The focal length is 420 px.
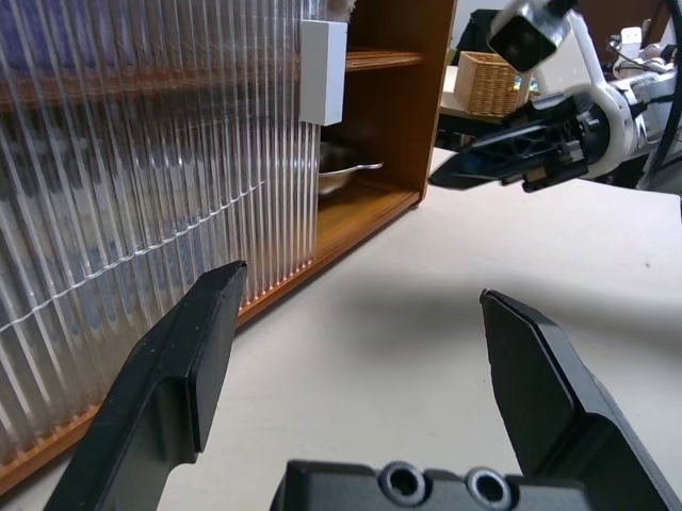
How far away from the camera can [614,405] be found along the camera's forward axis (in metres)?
0.07

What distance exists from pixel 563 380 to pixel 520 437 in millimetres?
19

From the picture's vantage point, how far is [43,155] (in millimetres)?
154

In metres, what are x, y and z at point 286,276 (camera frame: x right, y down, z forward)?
(-0.041, 0.015, 0.317)

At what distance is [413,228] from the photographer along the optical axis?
0.46 meters

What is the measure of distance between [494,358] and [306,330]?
209 mm

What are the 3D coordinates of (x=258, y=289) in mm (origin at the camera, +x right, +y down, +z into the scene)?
(-57, 23, 293)

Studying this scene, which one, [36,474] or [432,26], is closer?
[36,474]

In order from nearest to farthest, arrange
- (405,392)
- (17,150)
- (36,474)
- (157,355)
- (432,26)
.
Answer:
(157,355) < (17,150) < (36,474) < (405,392) < (432,26)

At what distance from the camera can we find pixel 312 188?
310mm

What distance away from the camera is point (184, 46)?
0.19m

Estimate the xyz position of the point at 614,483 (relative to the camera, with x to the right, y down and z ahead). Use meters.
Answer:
(0.044, 0.037, 0.067)

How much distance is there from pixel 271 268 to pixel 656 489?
0.843 feet

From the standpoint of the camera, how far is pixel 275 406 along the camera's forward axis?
240 mm

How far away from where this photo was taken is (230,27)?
0.20m

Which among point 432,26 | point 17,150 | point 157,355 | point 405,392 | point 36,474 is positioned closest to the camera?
point 157,355

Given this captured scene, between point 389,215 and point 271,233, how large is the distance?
0.19 m

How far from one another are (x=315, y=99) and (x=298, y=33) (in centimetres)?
3.8

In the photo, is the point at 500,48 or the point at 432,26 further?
the point at 432,26

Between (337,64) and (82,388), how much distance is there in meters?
0.22

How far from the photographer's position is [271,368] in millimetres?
265

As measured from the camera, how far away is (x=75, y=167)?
0.17 metres

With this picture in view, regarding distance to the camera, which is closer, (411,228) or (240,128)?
(240,128)
